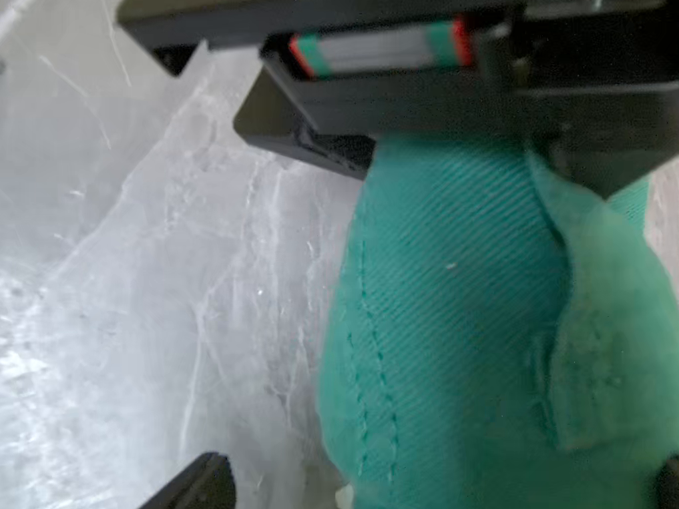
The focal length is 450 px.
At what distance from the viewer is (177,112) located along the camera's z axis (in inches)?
6.27

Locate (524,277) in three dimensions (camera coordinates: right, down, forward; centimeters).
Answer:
(3.5, 0.4, 8.0)

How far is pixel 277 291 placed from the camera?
0.157 m

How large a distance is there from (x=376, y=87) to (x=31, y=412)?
0.130 meters

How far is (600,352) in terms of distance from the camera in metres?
0.078

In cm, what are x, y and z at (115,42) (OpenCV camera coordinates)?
(-7.1, -6.5, 15.9)

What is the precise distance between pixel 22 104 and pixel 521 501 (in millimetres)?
169

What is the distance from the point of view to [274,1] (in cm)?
6.8

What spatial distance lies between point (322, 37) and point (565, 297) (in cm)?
5.9

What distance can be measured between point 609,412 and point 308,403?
0.097 meters

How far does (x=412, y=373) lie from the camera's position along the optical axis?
0.091 meters

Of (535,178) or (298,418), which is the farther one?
(298,418)

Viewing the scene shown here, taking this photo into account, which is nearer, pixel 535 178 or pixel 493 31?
pixel 493 31

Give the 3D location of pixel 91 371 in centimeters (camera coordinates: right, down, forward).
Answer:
(-6.8, 3.0, 14.7)

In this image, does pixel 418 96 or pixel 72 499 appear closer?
pixel 418 96

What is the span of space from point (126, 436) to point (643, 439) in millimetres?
135

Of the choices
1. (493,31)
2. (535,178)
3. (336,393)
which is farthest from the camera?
(336,393)

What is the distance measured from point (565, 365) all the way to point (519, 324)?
0.011m

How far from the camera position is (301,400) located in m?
0.154

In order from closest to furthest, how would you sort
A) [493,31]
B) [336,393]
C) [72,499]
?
[493,31] < [336,393] < [72,499]

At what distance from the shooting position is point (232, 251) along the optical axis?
157 millimetres

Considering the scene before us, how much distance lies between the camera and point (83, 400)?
0.478 ft

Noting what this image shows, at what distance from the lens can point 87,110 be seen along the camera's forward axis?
155 mm
